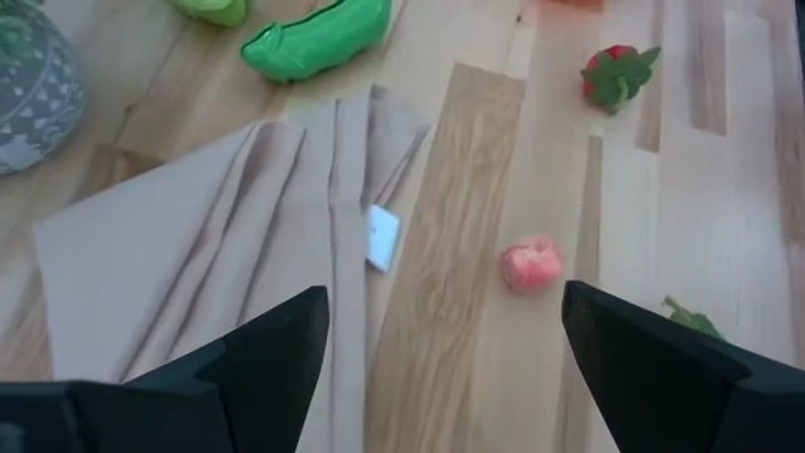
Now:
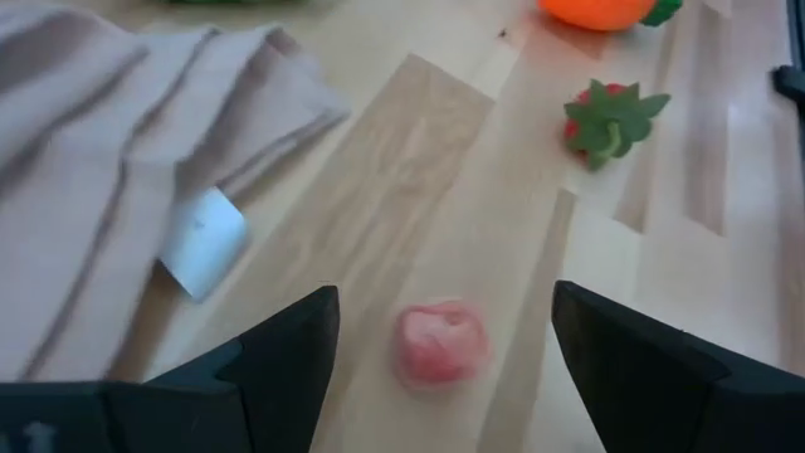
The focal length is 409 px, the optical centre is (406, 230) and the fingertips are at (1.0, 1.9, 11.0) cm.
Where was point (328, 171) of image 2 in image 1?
[431, 170]
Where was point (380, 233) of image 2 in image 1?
[475, 203]
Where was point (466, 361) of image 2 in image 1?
[551, 270]
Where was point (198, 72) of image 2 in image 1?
[342, 135]
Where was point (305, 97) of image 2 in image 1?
[403, 127]
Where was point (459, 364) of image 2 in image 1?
[548, 272]
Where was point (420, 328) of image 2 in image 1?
[521, 259]
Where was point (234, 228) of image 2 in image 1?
[394, 226]
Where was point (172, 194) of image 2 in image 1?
[360, 217]
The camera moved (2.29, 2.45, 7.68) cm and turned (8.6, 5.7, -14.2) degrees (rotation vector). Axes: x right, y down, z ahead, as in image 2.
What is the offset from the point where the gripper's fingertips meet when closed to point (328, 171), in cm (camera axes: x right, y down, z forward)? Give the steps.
Same point in image 1: (431, 170)
Lens distortion: small
Without the rotation = (431, 170) rotated by (-8.6, -5.7, 14.2) degrees = (397, 234)
Parallax in x = 397 - 328 = 69 px
Pixels from centre = 397 - 406 = -9 px
Depth = (focal length * move right - pixels from centre * move ahead) / parallax = (409 * 2.29 - (-9) * 7.68) / 69 = (936.61 - (-69.12)) / 69 = 1005.73 / 69 = 14.6 cm
Right of the camera = (x - centre x) * depth / focal length = (328 - 406) * 14.6 / 409 = -2.8 cm
Down from the camera = (y - centre y) * depth / focal length = (171 - 230) * 14.6 / 409 = -2.1 cm
From the fingertips = (right, down, depth) - fingertips = (-2.8, -2.1, 14.6) - (1.0, 1.9, 11.0) = (-3.8, -4.0, 3.6) cm
If I closed now, would that point be between the fingertips? no
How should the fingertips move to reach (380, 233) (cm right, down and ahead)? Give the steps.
Same point in image 1: (475, 203)
Lens distortion: small
Without the rotation = (475, 203) rotated by (-8.6, -5.7, 14.2) degrees = (431, 277)
Parallax in x = 431 - 380 = 51 px
Pixels from centre = 431 - 406 = 25 px
Depth = (focal length * move right - pixels from centre * move ahead) / parallax = (409 * 2.29 - 25 * 7.68) / 51 = (936.61 - 192) / 51 = 744.61 / 51 = 14.6 cm
Right of the camera = (x - centre x) * depth / focal length = (380 - 406) * 14.6 / 409 = -0.9 cm
Down from the camera = (y - centre y) * depth / focal length = (233 - 230) * 14.6 / 409 = 0.1 cm
From the fingertips = (right, down, depth) - fingertips = (-0.9, 0.1, 14.6) - (1.0, 1.9, 11.0) = (-1.9, -1.8, 3.6) cm
If I closed now, would that point be between the fingertips? no
